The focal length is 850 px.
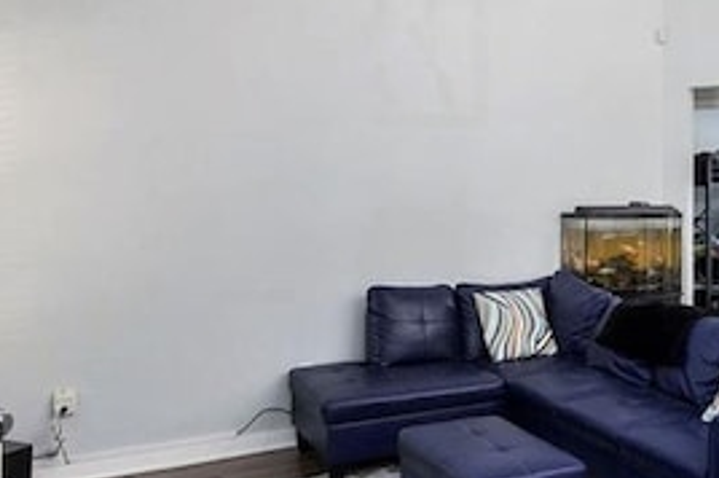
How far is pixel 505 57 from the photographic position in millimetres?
5208

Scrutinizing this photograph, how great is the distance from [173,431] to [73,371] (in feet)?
1.84

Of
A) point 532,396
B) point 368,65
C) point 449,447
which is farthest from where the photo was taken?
point 368,65

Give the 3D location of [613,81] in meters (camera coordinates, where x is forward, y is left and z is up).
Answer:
(5.44, -1.68, 1.05)

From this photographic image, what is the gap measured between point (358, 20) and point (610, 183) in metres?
1.97

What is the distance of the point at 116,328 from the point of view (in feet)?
15.2

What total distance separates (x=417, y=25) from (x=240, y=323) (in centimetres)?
195

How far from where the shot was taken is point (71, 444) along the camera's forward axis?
15.0 feet

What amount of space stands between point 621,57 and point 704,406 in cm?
277

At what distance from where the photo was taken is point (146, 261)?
15.2ft

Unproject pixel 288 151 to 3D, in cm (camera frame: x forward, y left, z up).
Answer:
(482, 36, 48)

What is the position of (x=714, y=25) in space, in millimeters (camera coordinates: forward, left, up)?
(5212, -2332, 1411)

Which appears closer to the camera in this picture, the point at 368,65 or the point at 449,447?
the point at 449,447

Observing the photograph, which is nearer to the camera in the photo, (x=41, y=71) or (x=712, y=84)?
(x=41, y=71)

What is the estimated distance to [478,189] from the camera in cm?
519

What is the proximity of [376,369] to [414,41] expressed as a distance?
1891 millimetres

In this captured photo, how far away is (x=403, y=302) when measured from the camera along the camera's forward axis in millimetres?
4781

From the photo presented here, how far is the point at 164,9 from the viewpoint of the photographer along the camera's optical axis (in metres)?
4.59

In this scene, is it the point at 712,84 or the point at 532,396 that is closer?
the point at 532,396

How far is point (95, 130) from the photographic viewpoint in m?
4.53

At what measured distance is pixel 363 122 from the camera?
4.94 meters

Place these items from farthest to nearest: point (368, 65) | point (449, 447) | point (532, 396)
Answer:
point (368, 65) > point (532, 396) > point (449, 447)

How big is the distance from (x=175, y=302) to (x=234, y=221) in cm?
49
